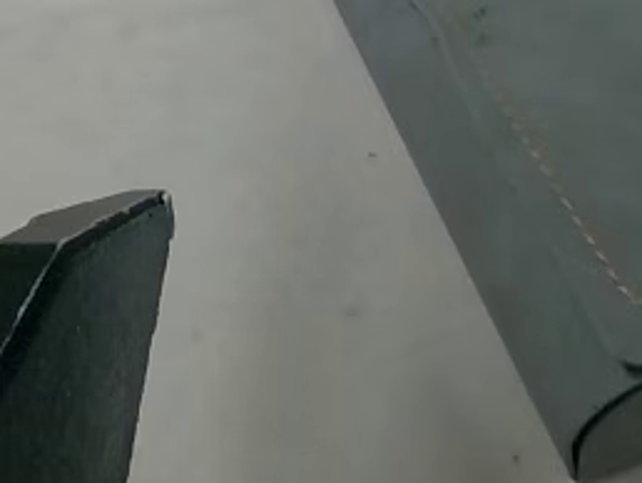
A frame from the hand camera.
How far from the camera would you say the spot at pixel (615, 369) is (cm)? 12.3 cm
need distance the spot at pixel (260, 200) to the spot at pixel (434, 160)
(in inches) 1.4 in
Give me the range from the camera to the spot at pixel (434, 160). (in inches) 6.5 in
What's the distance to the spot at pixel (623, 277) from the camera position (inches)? 5.1 in
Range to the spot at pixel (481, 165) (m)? 0.149 m
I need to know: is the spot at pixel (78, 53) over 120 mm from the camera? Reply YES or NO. YES
